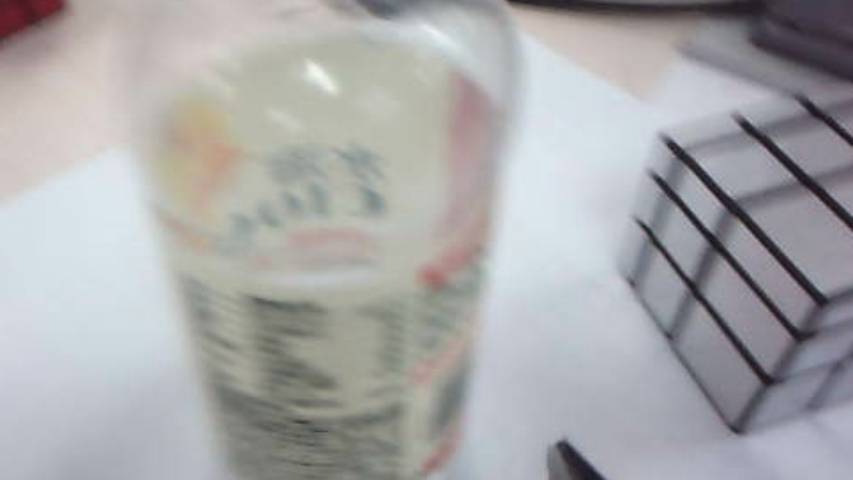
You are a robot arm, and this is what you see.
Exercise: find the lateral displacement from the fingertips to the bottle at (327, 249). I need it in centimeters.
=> Right 1.1cm.
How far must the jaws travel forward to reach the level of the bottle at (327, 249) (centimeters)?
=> About 3.1cm.
